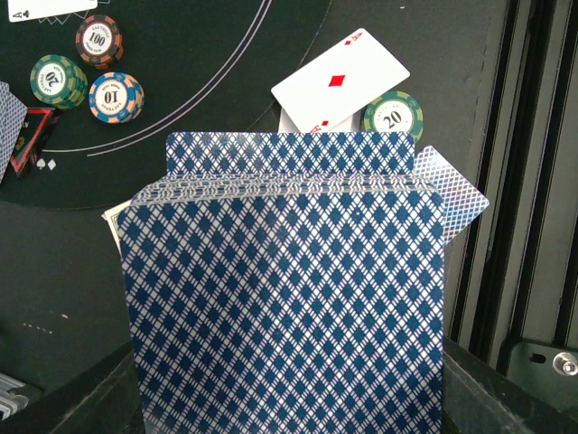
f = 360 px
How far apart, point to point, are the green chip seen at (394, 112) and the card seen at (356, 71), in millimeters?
Approximately 43 mm.

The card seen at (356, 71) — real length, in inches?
Approximately 3.3 in.

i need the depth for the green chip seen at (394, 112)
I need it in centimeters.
Approximately 24.4 cm.

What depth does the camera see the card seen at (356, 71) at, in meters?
Approximately 0.257 m.

